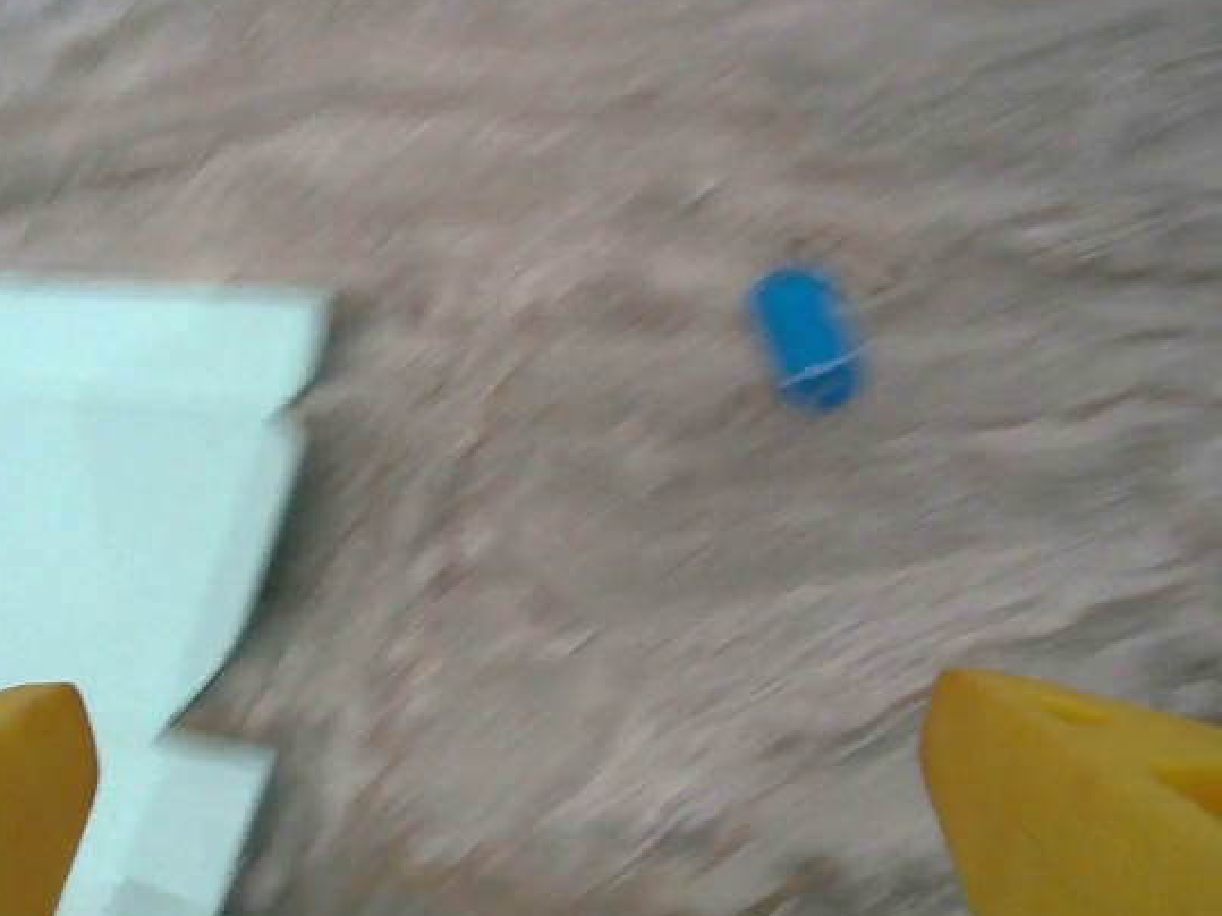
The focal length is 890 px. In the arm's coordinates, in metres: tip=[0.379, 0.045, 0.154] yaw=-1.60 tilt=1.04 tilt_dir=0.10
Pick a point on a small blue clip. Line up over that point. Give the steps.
Small blue clip: at (801, 316)
Going straight down, the gripper lands at: (636, 853)
Gap right in the image ≈ 0.062 m
Gap up in the image ≈ 0.137 m
Image right, in the arm's axes = (cos(yaw), sin(yaw)) = (cos(-1.60), sin(-1.60)) = (-0.029, -1.000)
Image up, in the arm's axes = (-sin(yaw), cos(yaw)) = (1.000, -0.029)
Move = gap right · image right + gap up · image up = 0.062 · (-0.029, -1.000) + 0.137 · (1.000, -0.029) = (0.135, -0.066) m
Goal = tip + move = (0.379, 0.045) + (0.135, -0.066) = (0.514, -0.021) m
Distance to move = √(0.135² + (-0.066)²) = 0.150 m
Already lined up (within 0.02 m)? 0.150 ≥ 0.02, so no
